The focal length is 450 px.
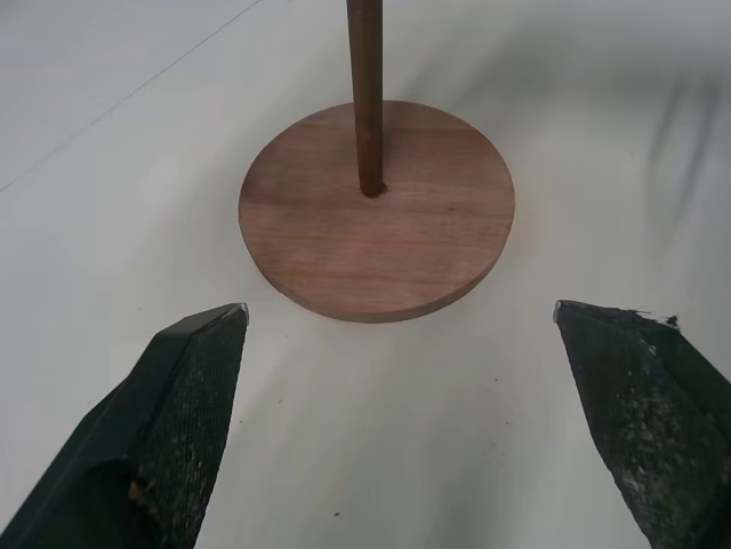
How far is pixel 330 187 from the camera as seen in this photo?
229mm

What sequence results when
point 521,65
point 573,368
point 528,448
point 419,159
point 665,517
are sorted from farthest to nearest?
point 521,65 → point 419,159 → point 528,448 → point 573,368 → point 665,517

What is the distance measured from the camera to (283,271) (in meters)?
0.205

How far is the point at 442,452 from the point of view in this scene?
6.61 inches

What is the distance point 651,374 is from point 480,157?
0.596 feet

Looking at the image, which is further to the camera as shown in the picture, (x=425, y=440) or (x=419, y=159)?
(x=419, y=159)

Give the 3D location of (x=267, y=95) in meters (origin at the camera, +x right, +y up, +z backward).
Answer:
(-0.062, 0.115, -0.286)

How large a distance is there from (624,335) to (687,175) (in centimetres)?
20.9

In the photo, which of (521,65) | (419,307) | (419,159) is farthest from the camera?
(521,65)

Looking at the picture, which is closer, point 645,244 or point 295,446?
point 295,446

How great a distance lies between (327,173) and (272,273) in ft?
0.208

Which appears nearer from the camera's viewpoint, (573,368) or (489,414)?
(573,368)

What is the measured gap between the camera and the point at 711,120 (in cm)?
25.2

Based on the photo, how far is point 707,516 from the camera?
0.198ft

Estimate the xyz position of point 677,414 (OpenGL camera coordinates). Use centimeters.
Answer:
(4.5, -2.0, -6.5)

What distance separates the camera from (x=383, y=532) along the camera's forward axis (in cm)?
15.5

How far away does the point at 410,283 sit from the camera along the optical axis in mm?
198

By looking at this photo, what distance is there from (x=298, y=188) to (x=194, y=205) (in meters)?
0.059

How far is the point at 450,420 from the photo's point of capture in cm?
17.4

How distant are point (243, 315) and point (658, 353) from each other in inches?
3.16

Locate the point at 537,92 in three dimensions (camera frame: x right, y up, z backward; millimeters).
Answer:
(104, 112, -272)

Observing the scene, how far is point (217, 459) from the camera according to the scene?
0.082 meters

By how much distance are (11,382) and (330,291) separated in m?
0.144
